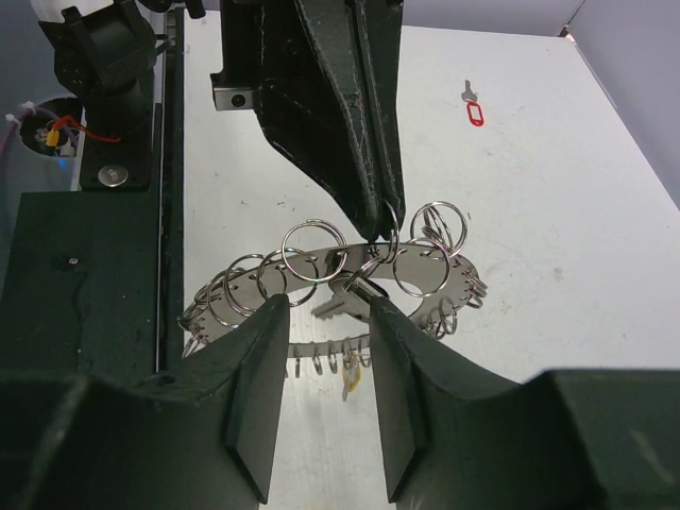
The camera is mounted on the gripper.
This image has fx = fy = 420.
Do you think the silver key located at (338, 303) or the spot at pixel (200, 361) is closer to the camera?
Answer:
The spot at pixel (200, 361).
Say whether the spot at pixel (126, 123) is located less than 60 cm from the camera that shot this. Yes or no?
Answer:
Yes.
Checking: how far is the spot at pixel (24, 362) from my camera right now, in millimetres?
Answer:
Approximately 355 mm.
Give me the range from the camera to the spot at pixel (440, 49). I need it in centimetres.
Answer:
Approximately 69.8 cm.
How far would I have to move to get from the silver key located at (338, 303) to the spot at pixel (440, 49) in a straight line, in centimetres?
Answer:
Approximately 66.7 cm.
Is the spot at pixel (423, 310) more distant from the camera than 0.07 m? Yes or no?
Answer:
Yes.
